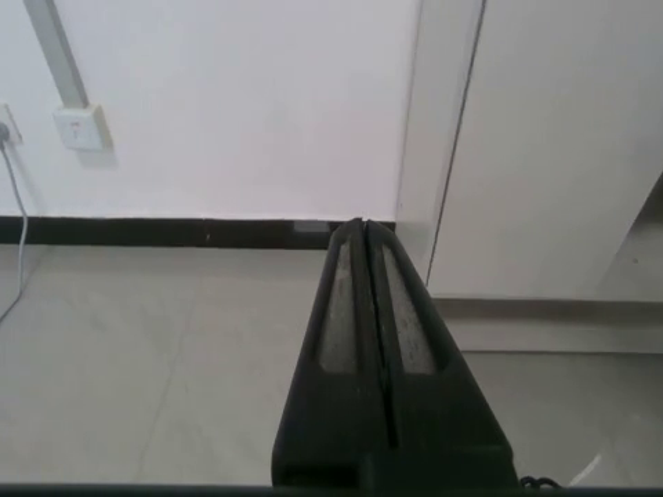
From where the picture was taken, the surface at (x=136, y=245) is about 0.990 metres away.
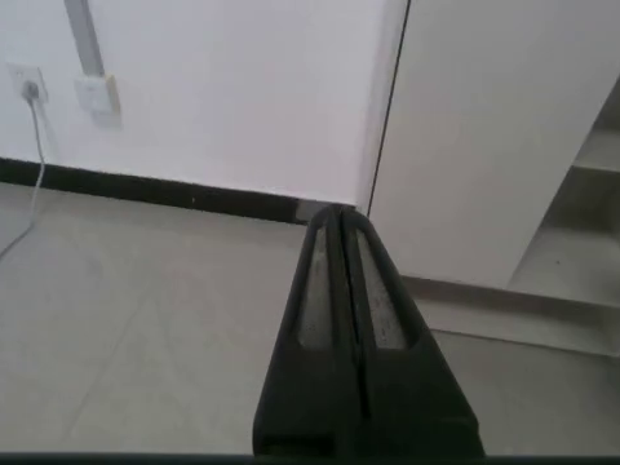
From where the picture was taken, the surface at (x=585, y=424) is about 0.740 metres away.
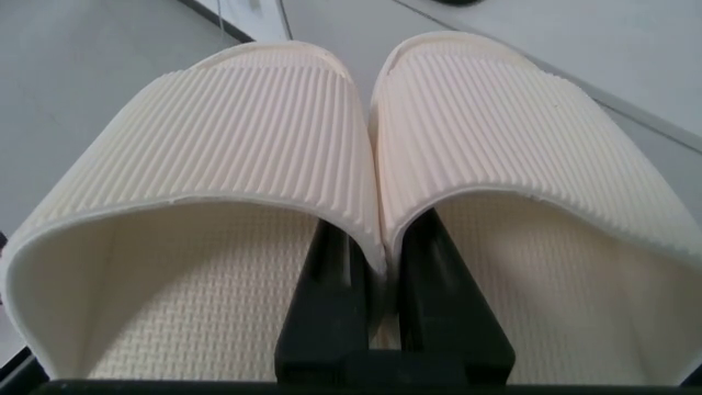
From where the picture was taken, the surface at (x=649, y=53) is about 0.289 metres away.
